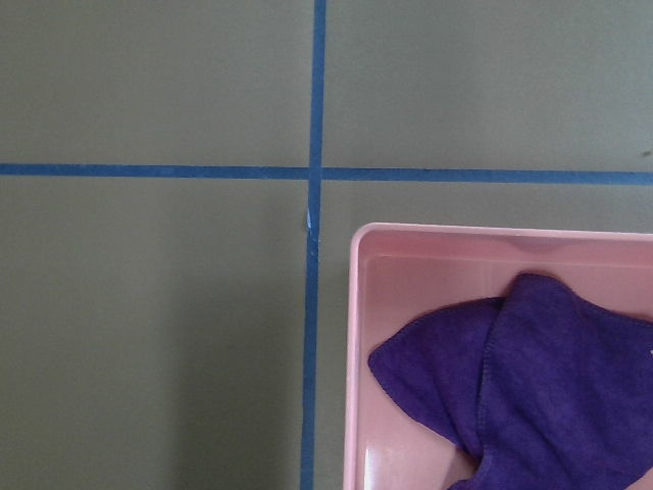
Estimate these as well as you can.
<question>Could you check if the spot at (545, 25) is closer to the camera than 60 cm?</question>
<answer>yes</answer>
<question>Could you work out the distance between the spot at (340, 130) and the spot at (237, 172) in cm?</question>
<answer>~9.0 cm</answer>
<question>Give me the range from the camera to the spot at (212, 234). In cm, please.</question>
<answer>~38.0 cm</answer>
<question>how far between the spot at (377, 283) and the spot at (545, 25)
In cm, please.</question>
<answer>~25.1 cm</answer>
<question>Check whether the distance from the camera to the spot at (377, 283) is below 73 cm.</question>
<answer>yes</answer>
